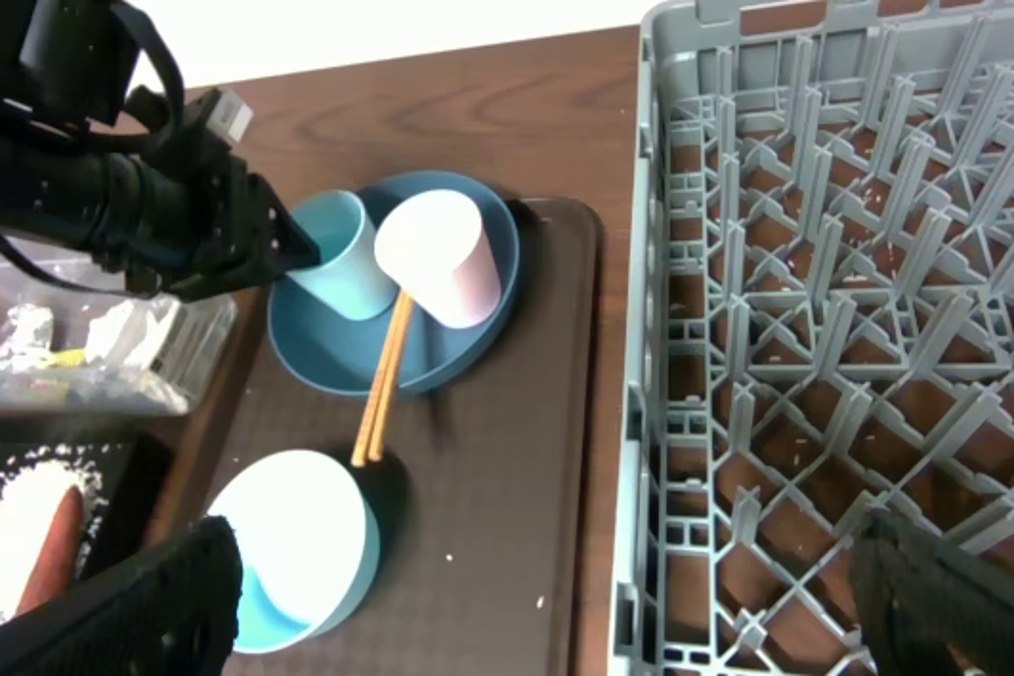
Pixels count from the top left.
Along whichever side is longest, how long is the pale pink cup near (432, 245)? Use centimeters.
About 9.7 cm.

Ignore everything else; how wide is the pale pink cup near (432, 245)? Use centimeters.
About 6.9 cm.

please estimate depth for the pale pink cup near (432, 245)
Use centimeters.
About 42.7 cm.

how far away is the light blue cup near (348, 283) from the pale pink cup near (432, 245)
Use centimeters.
About 7.4 cm.

